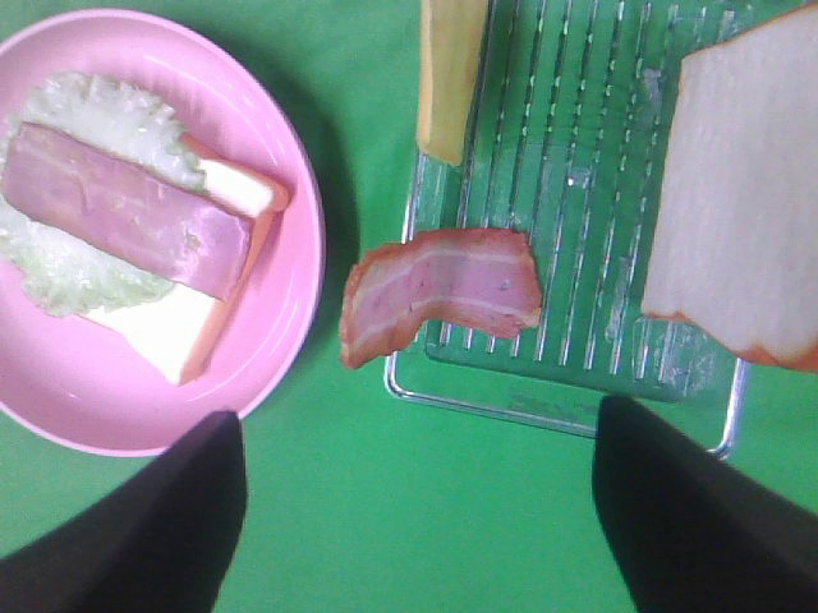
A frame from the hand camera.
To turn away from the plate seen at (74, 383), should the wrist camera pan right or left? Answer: right
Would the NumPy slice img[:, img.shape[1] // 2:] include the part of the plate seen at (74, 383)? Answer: no
